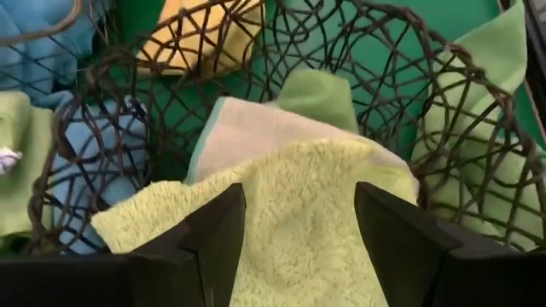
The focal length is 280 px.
### How far would my fingertips travel in a straight line to get to the light green towel at x=281, y=196?
A. 33 mm
B. 13 mm
C. 21 mm
A.

